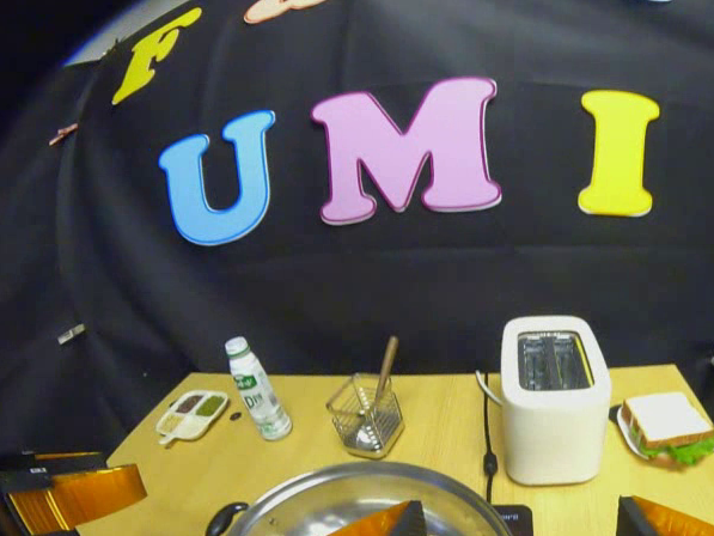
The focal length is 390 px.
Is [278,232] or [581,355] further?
[278,232]

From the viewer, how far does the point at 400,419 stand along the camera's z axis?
59.0 centimetres

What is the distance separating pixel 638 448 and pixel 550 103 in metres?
0.736

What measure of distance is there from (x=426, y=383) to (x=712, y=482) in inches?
21.92

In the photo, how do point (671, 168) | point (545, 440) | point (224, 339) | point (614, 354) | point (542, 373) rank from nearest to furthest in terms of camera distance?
point (545, 440) < point (542, 373) < point (671, 168) < point (614, 354) < point (224, 339)

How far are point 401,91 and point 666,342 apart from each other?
90.7 centimetres

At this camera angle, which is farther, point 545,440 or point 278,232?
point 278,232

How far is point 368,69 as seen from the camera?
2.468ft

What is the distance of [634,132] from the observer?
0.602 meters

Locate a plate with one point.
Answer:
(629,440)

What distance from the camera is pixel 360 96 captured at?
2.517 ft

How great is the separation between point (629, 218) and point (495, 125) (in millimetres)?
358

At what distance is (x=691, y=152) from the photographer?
562 millimetres

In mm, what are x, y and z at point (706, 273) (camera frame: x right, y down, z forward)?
(770, -27, 605)

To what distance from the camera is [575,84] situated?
0.621 meters

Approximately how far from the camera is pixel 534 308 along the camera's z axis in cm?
75.4

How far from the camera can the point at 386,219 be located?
809 mm

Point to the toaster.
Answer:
(553, 396)

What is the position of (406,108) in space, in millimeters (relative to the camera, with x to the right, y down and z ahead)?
(67, -378, 745)

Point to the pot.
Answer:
[310,507]
